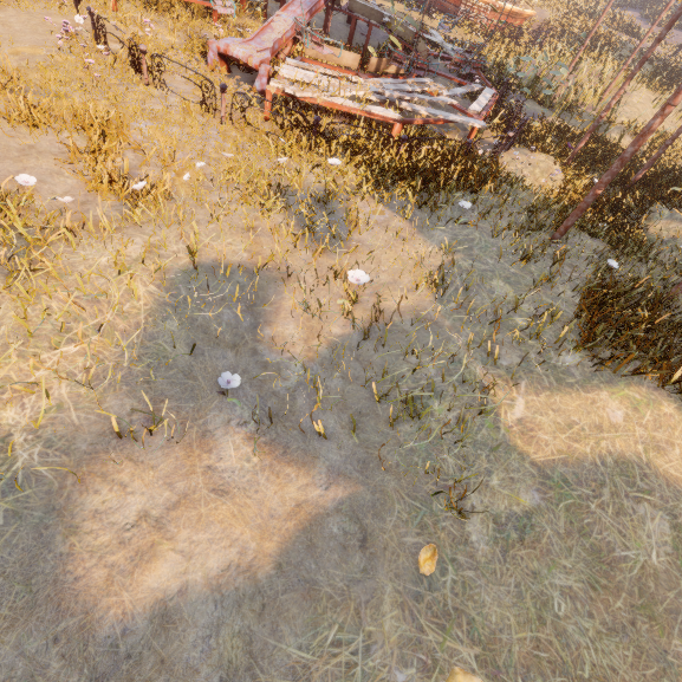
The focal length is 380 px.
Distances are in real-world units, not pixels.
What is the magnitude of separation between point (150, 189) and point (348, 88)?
5832 millimetres

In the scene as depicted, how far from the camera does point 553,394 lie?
5.06 metres

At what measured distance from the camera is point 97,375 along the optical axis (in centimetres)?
393

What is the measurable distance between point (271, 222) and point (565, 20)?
35760 millimetres

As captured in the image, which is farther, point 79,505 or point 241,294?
point 241,294

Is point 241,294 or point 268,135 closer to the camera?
point 241,294

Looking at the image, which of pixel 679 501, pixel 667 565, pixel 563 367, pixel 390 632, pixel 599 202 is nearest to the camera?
pixel 390 632

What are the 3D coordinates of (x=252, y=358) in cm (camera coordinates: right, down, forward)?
(-112, 23, 473)

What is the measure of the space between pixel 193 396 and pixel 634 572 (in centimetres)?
486

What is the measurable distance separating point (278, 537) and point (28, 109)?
8168 mm

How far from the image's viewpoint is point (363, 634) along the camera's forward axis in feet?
9.95

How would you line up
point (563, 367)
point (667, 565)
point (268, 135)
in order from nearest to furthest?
point (667, 565)
point (563, 367)
point (268, 135)

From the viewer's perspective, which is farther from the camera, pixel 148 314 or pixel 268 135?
pixel 268 135

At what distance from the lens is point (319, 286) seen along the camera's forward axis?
19.1ft

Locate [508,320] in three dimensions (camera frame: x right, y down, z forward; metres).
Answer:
(2.53, -0.30, 5.77)

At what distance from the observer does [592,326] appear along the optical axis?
230 inches

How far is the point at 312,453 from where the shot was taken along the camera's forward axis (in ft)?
13.2

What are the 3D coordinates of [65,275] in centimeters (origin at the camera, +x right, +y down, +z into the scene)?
(-327, -77, 442)

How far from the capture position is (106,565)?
2933mm

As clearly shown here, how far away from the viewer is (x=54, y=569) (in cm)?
281

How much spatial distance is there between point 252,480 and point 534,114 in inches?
724

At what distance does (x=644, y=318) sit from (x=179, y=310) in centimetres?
680

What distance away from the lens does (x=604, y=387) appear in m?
5.29
